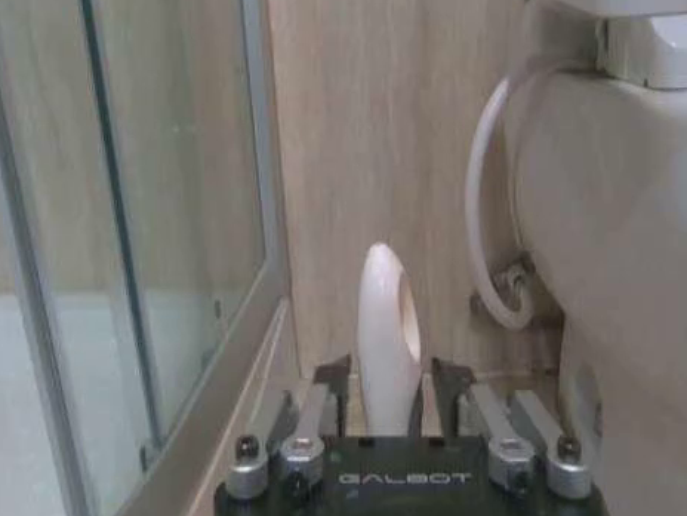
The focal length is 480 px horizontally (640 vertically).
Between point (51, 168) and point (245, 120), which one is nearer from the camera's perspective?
point (51, 168)

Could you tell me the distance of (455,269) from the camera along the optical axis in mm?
739

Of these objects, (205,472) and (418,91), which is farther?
(418,91)

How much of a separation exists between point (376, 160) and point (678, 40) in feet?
1.478

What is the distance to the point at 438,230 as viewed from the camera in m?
0.729

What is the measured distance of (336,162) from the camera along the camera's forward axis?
2.341 ft

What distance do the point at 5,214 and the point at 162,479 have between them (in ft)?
0.788

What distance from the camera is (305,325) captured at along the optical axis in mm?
767

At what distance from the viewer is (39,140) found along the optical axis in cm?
33.9

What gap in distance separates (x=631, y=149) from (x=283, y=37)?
0.500 m

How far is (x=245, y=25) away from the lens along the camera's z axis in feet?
2.224

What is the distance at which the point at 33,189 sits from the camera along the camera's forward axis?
1.122 feet

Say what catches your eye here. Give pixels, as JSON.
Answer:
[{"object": "toilet brush", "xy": [387, 329]}]

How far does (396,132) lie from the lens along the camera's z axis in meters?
0.701

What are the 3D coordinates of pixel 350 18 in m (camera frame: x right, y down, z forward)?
(0.008, -0.256, 0.673)

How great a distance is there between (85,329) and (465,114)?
0.526m

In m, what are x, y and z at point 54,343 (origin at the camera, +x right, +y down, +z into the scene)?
(-0.205, 0.045, 0.353)

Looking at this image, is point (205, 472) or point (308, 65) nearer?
point (205, 472)
